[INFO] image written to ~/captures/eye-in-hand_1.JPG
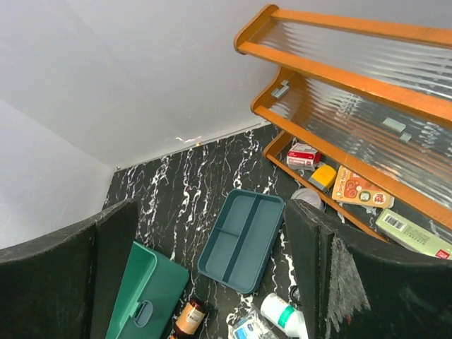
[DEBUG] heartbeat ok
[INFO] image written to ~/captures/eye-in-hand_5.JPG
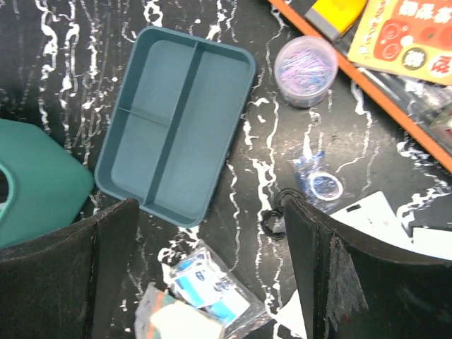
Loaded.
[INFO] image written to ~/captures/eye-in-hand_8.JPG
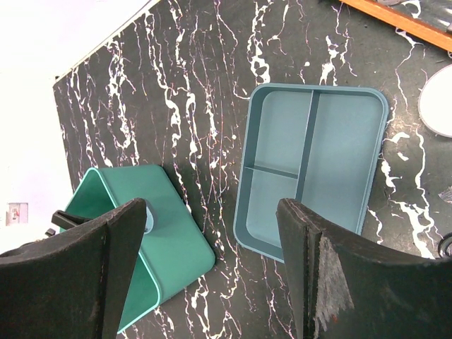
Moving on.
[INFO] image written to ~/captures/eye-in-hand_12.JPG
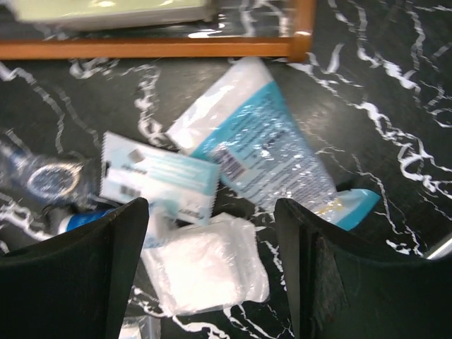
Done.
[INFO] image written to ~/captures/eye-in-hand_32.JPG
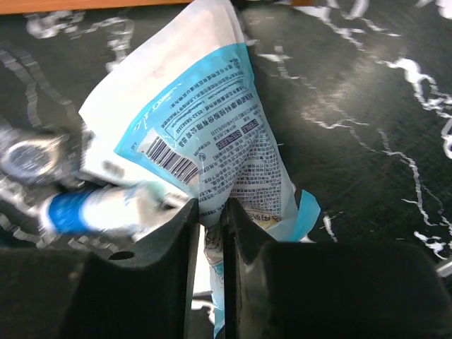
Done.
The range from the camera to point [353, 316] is 2.9 cm.
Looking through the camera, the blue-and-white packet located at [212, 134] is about 13.0 cm away.
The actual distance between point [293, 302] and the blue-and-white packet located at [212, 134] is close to 10.6 cm.
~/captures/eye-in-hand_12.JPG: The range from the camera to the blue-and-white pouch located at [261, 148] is 21.6 cm.
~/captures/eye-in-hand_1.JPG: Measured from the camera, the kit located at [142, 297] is 55.8 cm away.
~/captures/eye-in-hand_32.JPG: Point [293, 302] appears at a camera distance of 3.0 cm.
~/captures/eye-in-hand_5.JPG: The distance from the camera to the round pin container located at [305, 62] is 26.5 cm.
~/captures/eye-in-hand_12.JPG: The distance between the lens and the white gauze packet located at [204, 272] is 25.7 cm.
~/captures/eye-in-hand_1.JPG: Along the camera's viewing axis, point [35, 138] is 89.0 cm out.
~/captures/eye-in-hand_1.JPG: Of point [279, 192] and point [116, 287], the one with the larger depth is point [279, 192].
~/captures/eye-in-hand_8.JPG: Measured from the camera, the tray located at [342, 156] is 31.8 cm away.
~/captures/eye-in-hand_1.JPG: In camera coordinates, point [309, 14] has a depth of 44.2 cm.
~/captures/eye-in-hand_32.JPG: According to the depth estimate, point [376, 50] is 16.3 cm from the camera.
